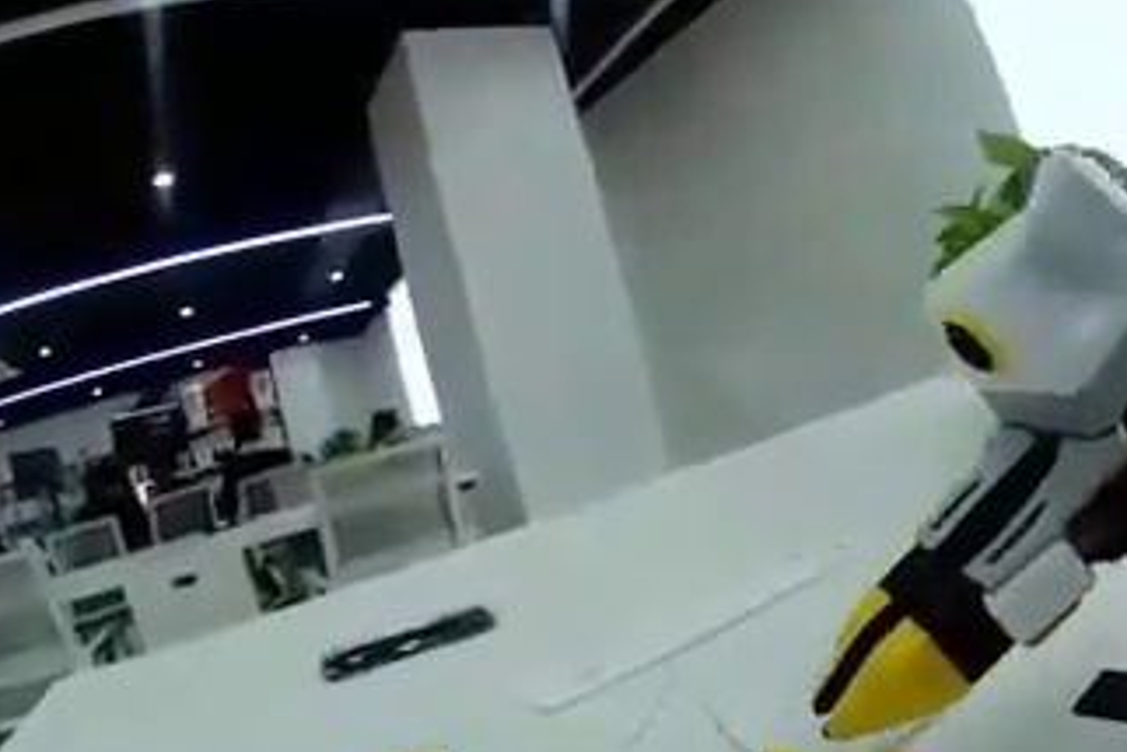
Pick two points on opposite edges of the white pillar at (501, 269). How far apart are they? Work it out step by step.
True size ≈ 84.3 cm
Edges: (414, 292), (610, 241)
Apparent size = √((610 − 414)² + (292 − 241)²) = 203 px
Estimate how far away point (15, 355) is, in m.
4.315
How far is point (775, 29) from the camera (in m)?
2.764
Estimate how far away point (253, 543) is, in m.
2.146
